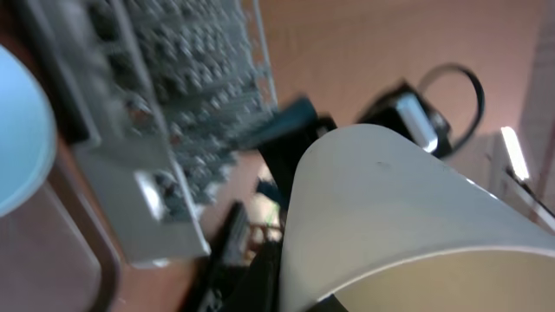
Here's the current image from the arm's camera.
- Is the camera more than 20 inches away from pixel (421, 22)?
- yep
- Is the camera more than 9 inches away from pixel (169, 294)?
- yep
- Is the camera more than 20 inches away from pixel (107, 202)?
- nope
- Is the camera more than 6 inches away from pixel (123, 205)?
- yep
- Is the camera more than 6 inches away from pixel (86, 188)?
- yep
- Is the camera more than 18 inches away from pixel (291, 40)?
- yep
